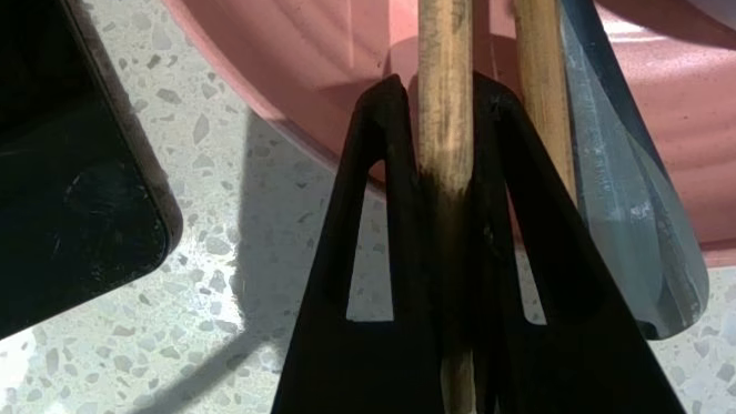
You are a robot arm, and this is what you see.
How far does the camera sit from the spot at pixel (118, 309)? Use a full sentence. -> The depth at the spot at pixel (118, 309) is 15.7 centimetres.
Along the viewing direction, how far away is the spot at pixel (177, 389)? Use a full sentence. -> By my estimate, the spot at pixel (177, 389) is 16.0 centimetres from the camera.
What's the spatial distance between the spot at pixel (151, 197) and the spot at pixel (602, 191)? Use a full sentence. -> A string stretched from the spot at pixel (151, 197) to the spot at pixel (602, 191) would measure 8.7 centimetres.
